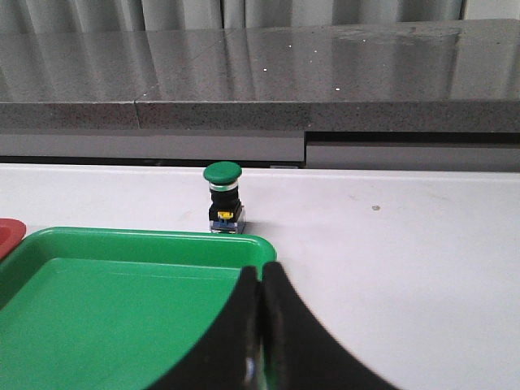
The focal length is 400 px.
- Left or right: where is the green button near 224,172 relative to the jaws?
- Left.
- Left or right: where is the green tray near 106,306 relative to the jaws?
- Left.
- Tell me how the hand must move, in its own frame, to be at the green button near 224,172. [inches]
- Left by 1 inch, down by 2 inches, forward by 11 inches.
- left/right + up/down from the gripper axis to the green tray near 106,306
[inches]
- Aligning the claw with the green tray near 106,306 in the gripper's frame takes 5 inches left and 6 inches down.
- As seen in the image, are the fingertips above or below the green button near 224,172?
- In the image, the fingertips are below the green button near 224,172.
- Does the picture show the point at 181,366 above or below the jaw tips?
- In the picture, the point at 181,366 is below the jaw tips.
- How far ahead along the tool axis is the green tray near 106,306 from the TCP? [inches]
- 7 inches.
